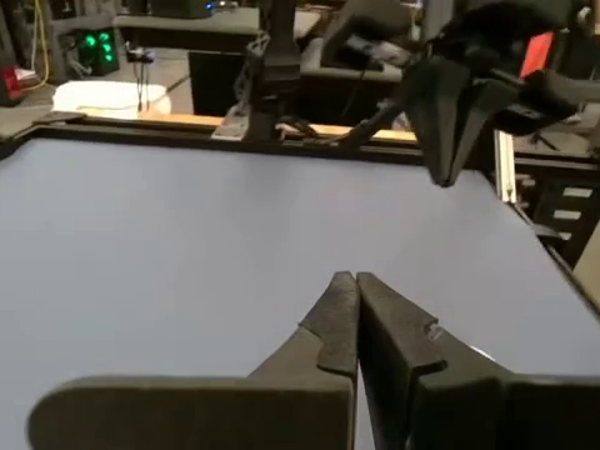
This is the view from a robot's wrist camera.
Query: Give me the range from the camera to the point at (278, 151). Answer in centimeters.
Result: Around 70.8 centimeters.
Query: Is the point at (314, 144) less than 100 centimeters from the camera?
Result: Yes.
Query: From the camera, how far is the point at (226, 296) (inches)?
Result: Around 15.0 inches.
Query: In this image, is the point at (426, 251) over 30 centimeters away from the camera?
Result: Yes.
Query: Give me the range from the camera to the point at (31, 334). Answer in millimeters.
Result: Around 332 millimeters.
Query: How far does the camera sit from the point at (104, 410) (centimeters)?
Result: Around 3.6 centimeters.
